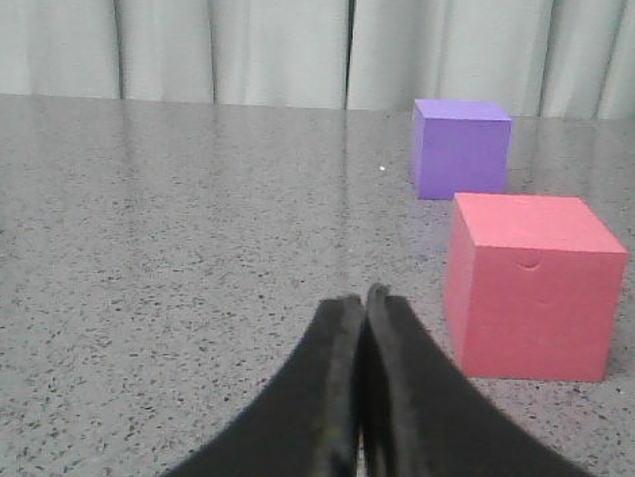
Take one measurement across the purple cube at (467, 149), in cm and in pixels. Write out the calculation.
Physical size: about 6.4 cm
Edge pixels: (414, 148), (506, 151)
Apparent size = sqrt((506 - 414)^2 + (151 - 148)^2) = 92 px
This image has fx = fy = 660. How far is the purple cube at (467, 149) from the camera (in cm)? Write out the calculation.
Distance = focal length * physical size / apparent size = 660 * 6.4 / 92 = 45.9 cm
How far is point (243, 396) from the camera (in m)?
0.26
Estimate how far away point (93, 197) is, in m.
0.45
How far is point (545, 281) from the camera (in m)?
0.26
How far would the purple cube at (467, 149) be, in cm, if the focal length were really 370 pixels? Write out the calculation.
Distance = focal length * physical size / apparent size = 370 * 6.4 / 92 = 25.7 cm
